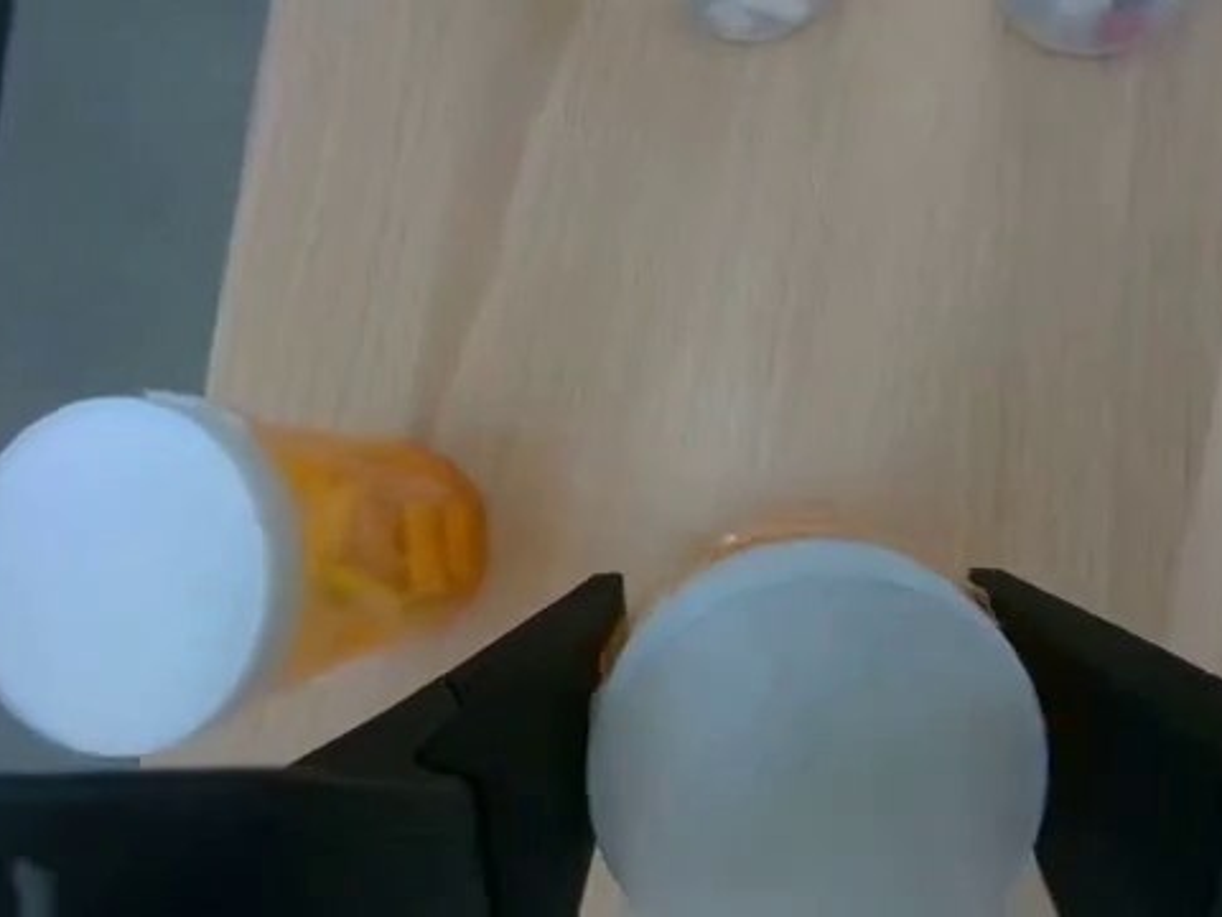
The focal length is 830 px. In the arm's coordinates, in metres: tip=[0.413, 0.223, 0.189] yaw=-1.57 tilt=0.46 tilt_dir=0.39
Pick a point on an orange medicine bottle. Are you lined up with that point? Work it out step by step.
Orange medicine bottle: pixel (818, 742)
Going straight down, the gripper lands at: (794, 612)
Offset right in the image ≈ 0.006 m
Offset up in the image ≈ -0.007 m
Image right, in the arm's axes = (cos(yaw), sin(yaw)) = (cos(-1.57), sin(-1.57)) = (0.001, -1.000)
Image up, in the arm's axes = (-sin(yaw), cos(yaw)) = (1.000, 0.001)
Move = offset right × image right + offset up × image up = 0.006 × (0.001, -1.000) + (-0.007) × (1.000, 0.001) = (-0.007, -0.006) m
New position = tip + move = (0.413, 0.223) + (-0.007, -0.006) = (0.406, 0.217) m
Distance to move = √((-0.007)² + (-0.006)²) = 0.009 m
Lined up (within 0.02 m)? 0.009 < 0.02, so yes
